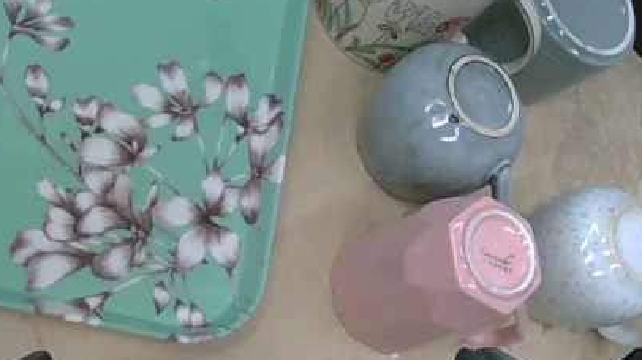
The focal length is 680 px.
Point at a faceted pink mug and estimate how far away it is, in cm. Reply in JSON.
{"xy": [435, 275], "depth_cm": 34.8}
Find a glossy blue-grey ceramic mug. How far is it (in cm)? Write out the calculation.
Position in the image: (445, 120)
Edges: (361, 121), (524, 124)
Size in pixels = √((524 − 361)² + (124 − 121)²) = 163 px
True size ≈ 10.1 cm
Distance from the camera = focal length × true size ÷ size in pixels = 680 × 10.1 ÷ 163 = 42.1 cm
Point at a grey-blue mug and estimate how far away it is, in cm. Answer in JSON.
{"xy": [557, 26], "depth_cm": 45.7}
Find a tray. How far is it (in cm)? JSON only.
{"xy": [78, 204], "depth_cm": 37.0}
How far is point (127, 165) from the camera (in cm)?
38.8
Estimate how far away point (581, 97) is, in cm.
57.9
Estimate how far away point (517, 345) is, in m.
0.48
